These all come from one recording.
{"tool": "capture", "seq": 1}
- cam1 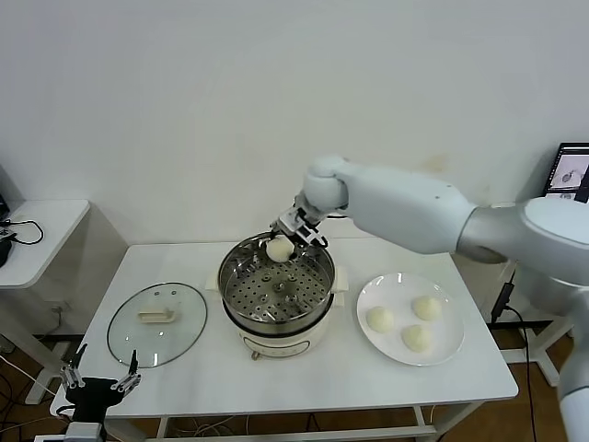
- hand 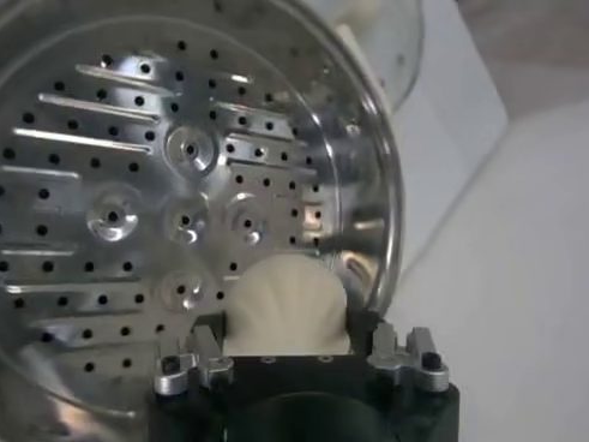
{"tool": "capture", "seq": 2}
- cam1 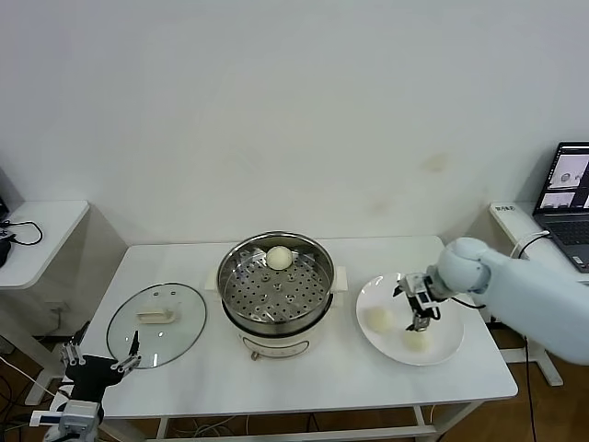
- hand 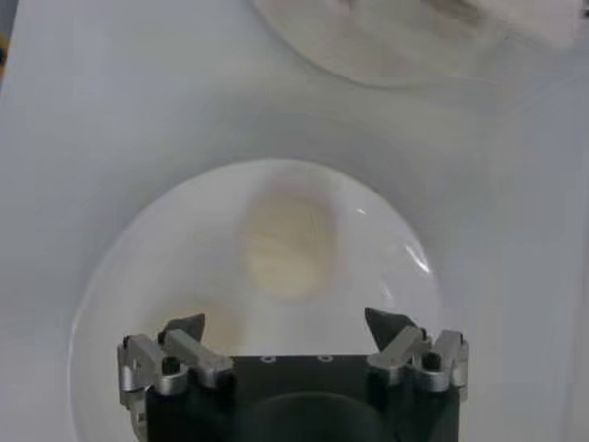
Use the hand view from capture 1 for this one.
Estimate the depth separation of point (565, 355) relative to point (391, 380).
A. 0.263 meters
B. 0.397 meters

A.

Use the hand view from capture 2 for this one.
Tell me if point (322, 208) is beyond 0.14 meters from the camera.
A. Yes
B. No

A.

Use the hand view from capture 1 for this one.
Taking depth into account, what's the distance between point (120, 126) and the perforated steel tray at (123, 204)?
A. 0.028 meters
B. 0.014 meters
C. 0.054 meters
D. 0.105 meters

C.

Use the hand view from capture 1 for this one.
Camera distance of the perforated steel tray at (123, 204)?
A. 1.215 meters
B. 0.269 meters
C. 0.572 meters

B.

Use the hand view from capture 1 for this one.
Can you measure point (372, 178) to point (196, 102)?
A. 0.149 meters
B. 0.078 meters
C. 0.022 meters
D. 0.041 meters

A.

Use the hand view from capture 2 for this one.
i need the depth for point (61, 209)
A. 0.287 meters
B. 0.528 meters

A.

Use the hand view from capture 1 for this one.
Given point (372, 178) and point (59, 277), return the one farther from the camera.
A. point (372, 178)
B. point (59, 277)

A.

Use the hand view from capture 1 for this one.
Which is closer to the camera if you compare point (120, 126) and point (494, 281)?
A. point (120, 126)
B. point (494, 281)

A.

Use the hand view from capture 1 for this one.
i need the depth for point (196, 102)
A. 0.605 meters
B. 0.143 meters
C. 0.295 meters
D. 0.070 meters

C.

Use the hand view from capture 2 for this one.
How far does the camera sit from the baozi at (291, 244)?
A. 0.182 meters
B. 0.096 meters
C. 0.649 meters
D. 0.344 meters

D.

